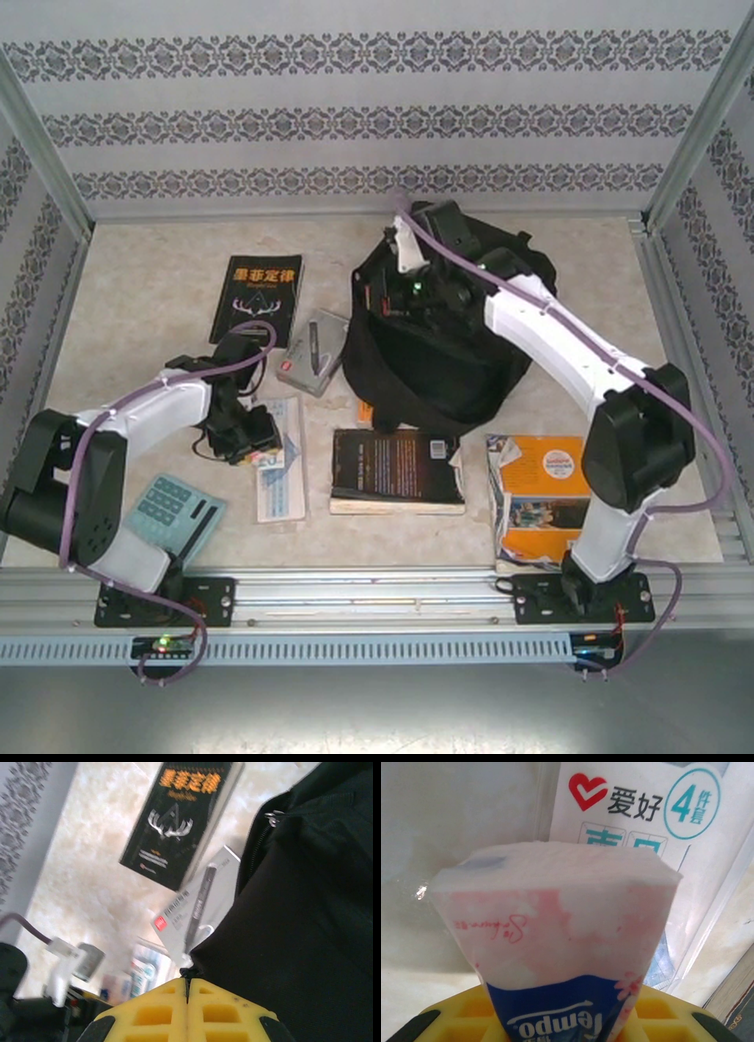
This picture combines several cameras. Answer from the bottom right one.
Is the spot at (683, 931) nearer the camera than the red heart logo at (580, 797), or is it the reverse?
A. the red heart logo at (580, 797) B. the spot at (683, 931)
A
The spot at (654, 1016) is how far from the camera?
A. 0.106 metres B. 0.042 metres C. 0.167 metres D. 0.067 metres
D
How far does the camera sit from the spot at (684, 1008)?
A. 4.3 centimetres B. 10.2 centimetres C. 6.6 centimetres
C
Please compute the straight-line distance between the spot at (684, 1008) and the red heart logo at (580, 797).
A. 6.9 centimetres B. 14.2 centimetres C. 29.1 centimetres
A
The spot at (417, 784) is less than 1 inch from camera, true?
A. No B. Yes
A
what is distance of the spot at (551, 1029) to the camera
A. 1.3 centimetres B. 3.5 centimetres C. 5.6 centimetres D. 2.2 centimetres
C
